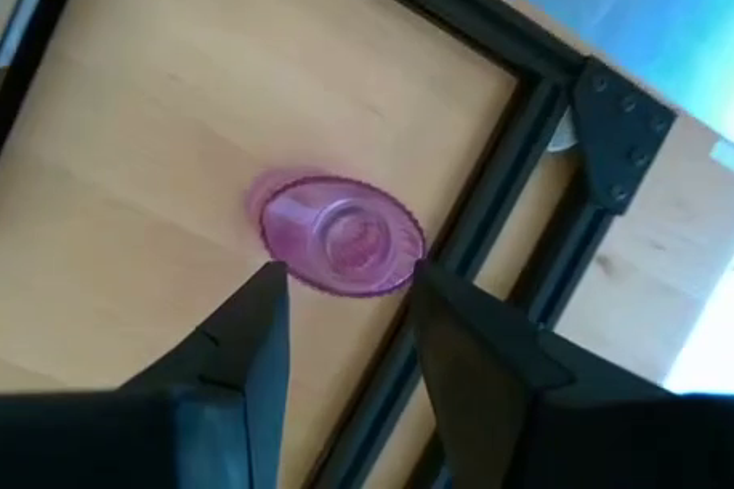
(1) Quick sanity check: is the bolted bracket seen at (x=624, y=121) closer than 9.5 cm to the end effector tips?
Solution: No.
